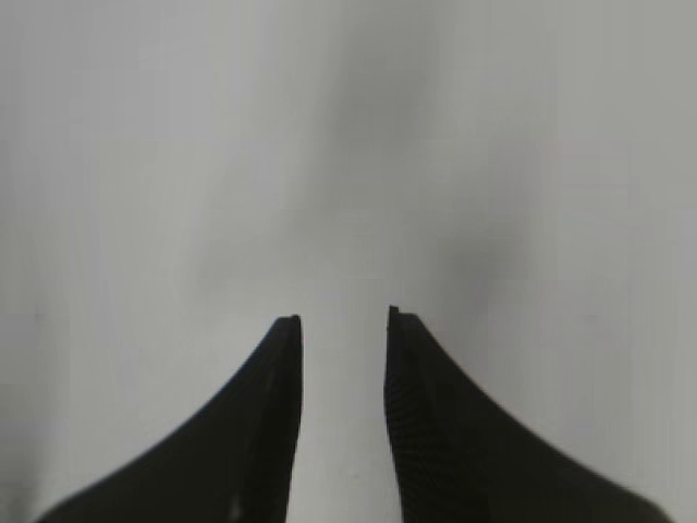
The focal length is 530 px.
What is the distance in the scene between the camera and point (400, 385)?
10.4 cm

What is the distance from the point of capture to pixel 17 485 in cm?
22.3

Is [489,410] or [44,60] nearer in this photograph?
[489,410]

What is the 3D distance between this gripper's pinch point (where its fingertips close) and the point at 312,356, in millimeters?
122

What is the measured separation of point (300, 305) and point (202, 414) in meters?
0.16

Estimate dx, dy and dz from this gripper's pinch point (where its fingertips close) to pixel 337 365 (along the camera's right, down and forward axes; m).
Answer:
(-0.005, 0.030, 0.118)

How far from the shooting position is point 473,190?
25.4cm

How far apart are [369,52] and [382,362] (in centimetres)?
14.6

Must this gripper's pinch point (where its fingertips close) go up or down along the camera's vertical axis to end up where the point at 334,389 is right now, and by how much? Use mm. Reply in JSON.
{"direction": "down", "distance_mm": 40}

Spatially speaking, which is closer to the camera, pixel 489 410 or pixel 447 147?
pixel 489 410

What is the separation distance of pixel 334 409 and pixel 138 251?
0.366 ft

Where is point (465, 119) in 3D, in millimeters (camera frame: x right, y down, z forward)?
(55, -59, 258)

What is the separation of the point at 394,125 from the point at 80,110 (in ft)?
0.47

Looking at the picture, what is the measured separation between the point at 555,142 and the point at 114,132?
0.678ft

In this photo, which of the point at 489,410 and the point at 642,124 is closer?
the point at 489,410

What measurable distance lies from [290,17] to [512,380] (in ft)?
0.65

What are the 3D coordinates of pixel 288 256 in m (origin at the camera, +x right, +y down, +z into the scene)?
(-0.029, 0.007, 0.243)

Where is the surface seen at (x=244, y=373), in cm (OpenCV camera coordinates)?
(-1.8, 2.2, 9.1)

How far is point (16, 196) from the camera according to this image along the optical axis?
0.23m

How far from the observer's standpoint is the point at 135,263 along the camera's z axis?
0.24 m

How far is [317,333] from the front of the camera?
0.788 ft

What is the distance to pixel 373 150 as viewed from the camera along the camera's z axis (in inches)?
9.92

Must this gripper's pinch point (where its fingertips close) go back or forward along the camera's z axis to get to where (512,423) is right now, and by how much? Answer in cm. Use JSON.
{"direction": "back", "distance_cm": 4.3}

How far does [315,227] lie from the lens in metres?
0.24

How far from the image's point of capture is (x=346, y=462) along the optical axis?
23.6 centimetres
